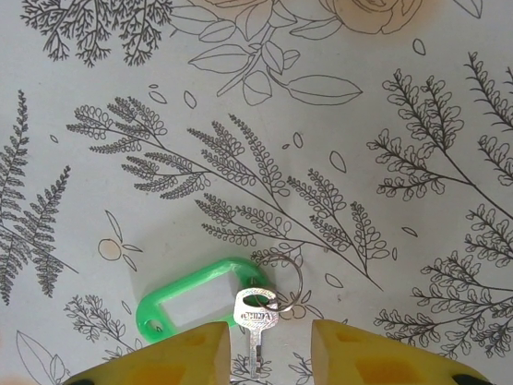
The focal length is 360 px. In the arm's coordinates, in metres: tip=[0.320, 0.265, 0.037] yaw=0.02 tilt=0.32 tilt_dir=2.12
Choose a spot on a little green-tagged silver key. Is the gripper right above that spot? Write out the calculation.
Little green-tagged silver key: pixel (252, 319)
Spot straight below the gripper: (281, 301)
Offset right in the picture ≈ -0.010 m
Offset up in the picture ≈ -0.006 m
Picture right, in the arm's axes = (cos(yaw), sin(yaw)) = (cos(0.02), sin(0.02)) = (1.000, 0.020)
Picture up, in the arm's axes = (-sin(yaw), cos(yaw)) = (-0.020, 1.000)
Move = offset right · picture right + offset up · picture up = -0.010 · (1.000, 0.020) + (-0.006) · (-0.020, 1.000) = (-0.010, -0.006) m
New position = tip + move = (0.320, 0.265) + (-0.010, -0.006) = (0.310, 0.259) m
Distance to move = √((-0.010)² + (-0.006)²) = 0.012 m
Lined up (within 0.02 m)? 0.012 < 0.02, so yes
